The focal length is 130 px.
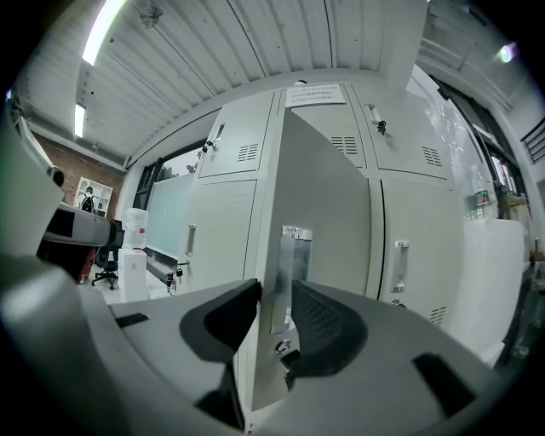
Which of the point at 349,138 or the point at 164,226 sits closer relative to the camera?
the point at 349,138

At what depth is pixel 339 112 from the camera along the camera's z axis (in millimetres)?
318

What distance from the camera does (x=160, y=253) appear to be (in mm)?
1643

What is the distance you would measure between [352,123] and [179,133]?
2457mm

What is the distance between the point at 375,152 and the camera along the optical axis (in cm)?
26.6

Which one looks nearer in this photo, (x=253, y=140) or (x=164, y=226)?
(x=253, y=140)

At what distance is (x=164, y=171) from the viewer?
2.061 metres

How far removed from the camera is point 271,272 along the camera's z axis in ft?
0.351

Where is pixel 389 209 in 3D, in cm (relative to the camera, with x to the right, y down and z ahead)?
(26.1, -1.9, 23.5)

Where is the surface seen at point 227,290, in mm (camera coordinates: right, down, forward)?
(-34, 52, 82)

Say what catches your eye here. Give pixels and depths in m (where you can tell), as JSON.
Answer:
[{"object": "paper notice", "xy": [315, 94]}, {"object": "lockers", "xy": [226, 214], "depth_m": 0.365}]

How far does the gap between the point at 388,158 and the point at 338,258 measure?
0.316m

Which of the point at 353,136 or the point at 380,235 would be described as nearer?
the point at 380,235

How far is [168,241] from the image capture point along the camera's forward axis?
1.596m

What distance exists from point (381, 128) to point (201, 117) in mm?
2053

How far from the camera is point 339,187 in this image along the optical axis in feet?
0.512

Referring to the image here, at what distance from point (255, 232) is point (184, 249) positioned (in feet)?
0.951

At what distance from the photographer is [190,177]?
1.662 metres
